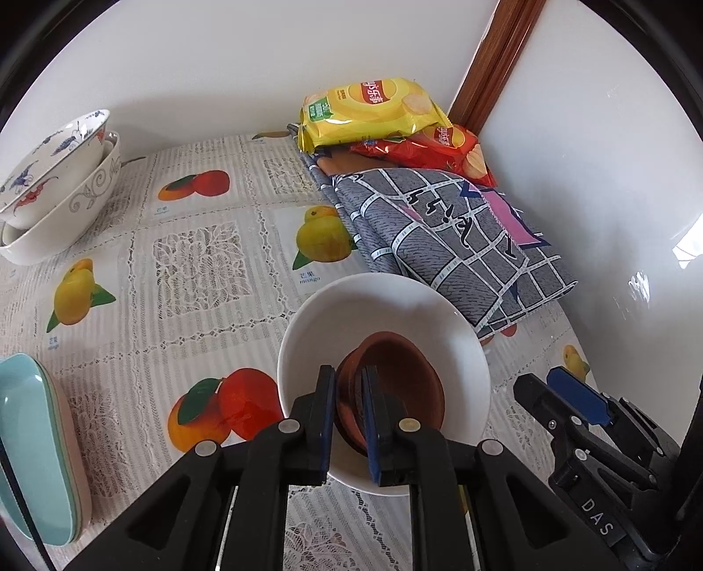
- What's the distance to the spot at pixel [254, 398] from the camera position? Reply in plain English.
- Seen from the camera, the spot at pixel [254, 398] lies at a depth of 16.2 cm.
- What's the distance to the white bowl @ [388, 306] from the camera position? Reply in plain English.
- Seen from the camera, the white bowl @ [388, 306] lies at a depth of 16.6 cm.
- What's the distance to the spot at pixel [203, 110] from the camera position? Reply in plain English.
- Seen from the camera, the spot at pixel [203, 110] lies at a depth of 26.2 cm.
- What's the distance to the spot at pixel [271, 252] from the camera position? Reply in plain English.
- Seen from the camera, the spot at pixel [271, 252] lies at a depth of 22.0 cm.
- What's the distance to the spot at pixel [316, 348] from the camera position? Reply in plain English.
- Seen from the camera, the spot at pixel [316, 348] lies at a depth of 14.2 cm.
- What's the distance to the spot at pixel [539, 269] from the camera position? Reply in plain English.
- Seen from the camera, the spot at pixel [539, 269] lies at a depth of 26.2 cm.
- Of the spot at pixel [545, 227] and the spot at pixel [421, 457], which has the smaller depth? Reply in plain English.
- In the comparison between the spot at pixel [545, 227] and the spot at pixel [421, 457], the closer to the camera is the spot at pixel [421, 457].
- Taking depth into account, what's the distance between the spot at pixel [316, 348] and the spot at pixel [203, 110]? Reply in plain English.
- The spot at pixel [203, 110] lies at a distance from the spot at pixel [316, 348] of about 36.8 cm.
